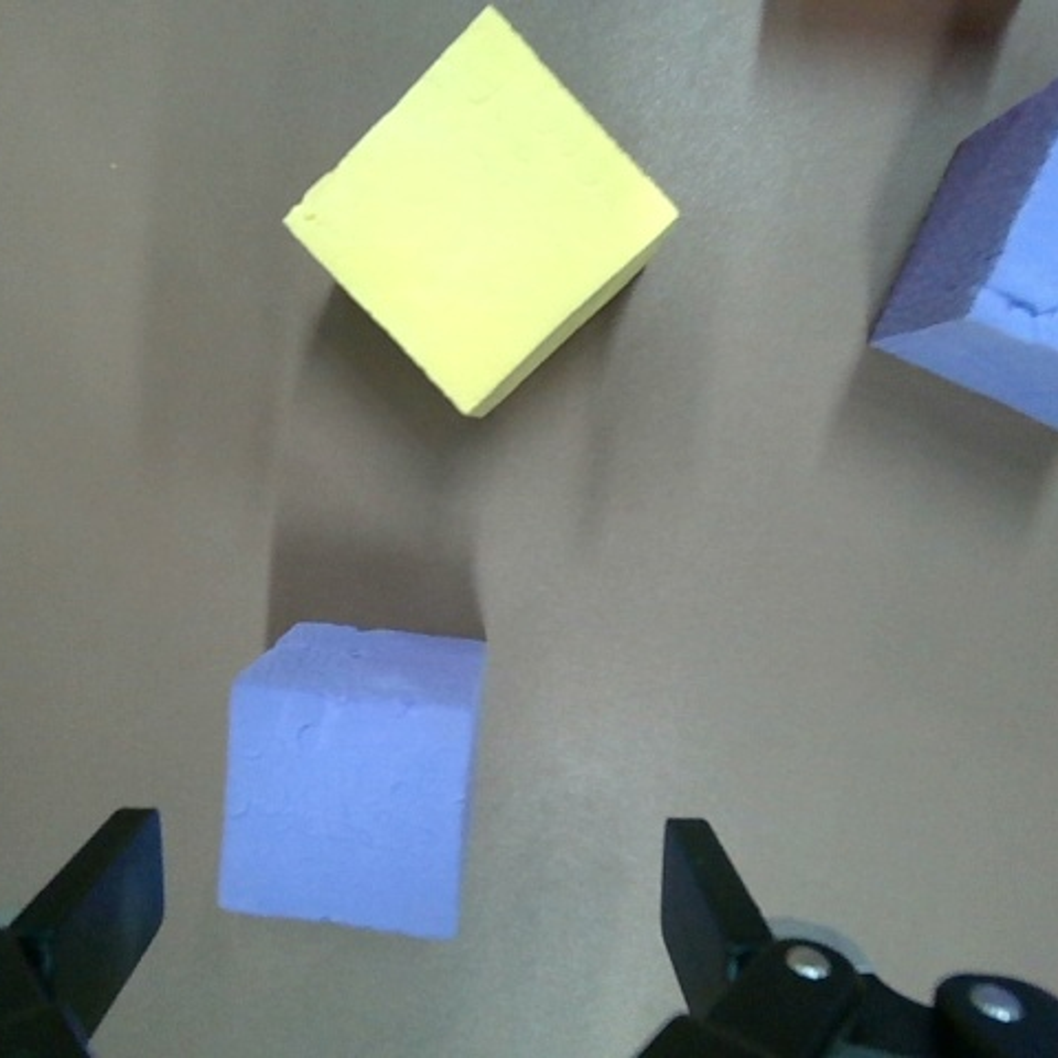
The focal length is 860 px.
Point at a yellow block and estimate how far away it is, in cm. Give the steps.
Position in the image: (483, 210)
Edges: (373, 319), (589, 114)
Size in pixels = sqrt((589 - 373)**2 + (319 - 114)**2) = 298 px
Real size ~ 6.3 cm
Depth = focal length * real size / size in pixels = 860 * 6.3 / 298 = 18.2 cm
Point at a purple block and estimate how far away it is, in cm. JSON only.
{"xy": [358, 779], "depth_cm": 20.2}
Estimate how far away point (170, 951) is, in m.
0.276
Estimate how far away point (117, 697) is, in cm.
26.7
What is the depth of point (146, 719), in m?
0.267
